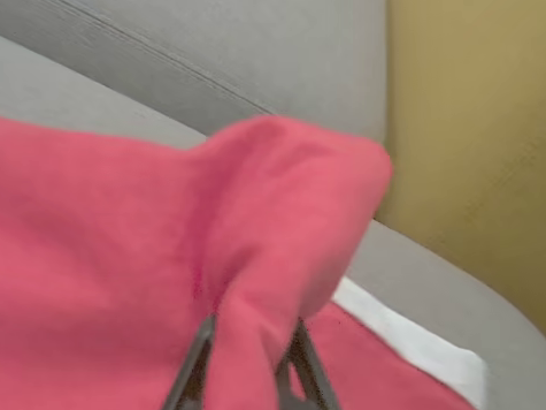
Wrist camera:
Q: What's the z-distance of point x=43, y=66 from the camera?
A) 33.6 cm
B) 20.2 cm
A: A
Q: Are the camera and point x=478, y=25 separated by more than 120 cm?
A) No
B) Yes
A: A
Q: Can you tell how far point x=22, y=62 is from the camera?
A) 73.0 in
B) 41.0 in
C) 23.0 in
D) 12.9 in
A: D
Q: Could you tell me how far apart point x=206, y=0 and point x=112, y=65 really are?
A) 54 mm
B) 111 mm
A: B
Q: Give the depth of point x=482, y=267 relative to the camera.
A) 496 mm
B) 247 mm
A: A
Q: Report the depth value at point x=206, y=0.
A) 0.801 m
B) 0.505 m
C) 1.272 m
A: B
